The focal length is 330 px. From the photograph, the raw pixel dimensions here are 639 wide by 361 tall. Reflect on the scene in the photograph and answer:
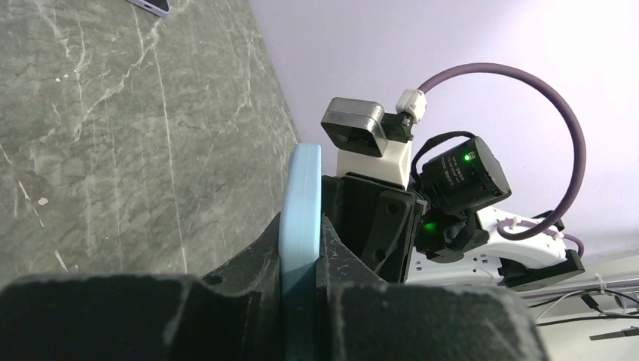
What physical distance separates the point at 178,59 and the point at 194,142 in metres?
0.129

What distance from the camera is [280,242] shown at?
97mm

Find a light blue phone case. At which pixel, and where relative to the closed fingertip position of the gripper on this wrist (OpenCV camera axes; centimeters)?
(301, 203), offset (0.1, -1.1, -4.4)

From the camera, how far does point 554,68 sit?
0.663 metres

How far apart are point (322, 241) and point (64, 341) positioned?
8.1 centimetres

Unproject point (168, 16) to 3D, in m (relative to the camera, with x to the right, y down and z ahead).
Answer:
(-0.224, -0.247, 0.480)

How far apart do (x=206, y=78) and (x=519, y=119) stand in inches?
25.61

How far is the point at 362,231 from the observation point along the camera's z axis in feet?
0.818

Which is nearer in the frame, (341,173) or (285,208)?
(285,208)

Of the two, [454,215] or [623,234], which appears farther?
[623,234]

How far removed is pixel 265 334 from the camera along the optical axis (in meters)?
0.073

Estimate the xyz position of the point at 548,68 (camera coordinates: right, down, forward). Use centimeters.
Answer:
(47.5, -23.7, 66.5)

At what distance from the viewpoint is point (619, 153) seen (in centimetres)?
69.7

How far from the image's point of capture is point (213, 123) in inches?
20.01

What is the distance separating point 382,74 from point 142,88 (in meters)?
0.521

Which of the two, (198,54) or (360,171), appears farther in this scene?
(198,54)

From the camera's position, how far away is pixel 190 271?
1.267ft

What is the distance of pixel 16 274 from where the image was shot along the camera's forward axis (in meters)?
0.240
